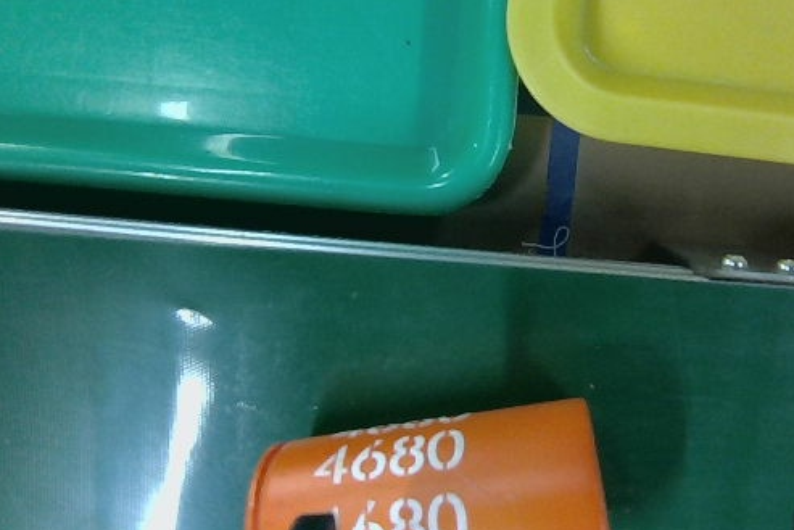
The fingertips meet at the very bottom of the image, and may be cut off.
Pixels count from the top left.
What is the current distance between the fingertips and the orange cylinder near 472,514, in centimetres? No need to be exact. 2
